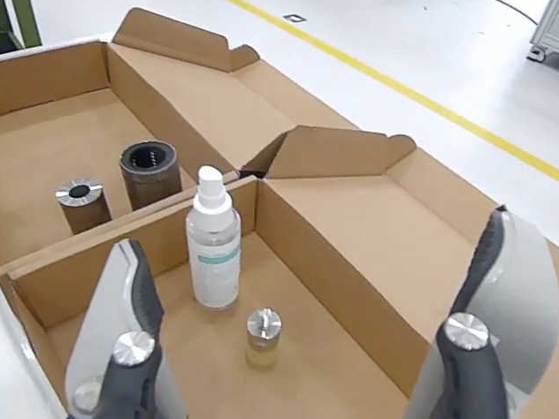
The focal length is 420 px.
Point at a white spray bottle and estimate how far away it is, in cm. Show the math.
Location: (215, 252)
Endpoints: (187, 238), (241, 238)
Size in the image = 241 - 187 = 54 px
Physical size ≈ 3.9 cm
Distance from the camera = focal length × physical size / size in the image = 420 × 3.9 / 54 = 30.3 cm
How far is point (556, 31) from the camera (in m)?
2.602
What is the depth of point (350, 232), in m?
0.381
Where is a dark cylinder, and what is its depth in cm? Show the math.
Location: (152, 175)
Endpoints: (124, 179), (179, 164)
Size in the image = √((179 - 124)² + (179 - 164)²) = 57 px
Physical size ≈ 5.0 cm
Distance from the camera = focal length × physical size / size in the image = 420 × 5.0 / 57 = 36.8 cm
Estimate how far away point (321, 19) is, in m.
2.622
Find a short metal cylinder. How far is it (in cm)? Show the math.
Location: (82, 204)
Endpoints: (63, 213), (105, 196)
Size in the image = √((105 - 63)² + (213 - 196)²) = 45 px
Physical size ≈ 3.8 cm
Distance from the camera = focal length × physical size / size in the image = 420 × 3.8 / 45 = 35.5 cm
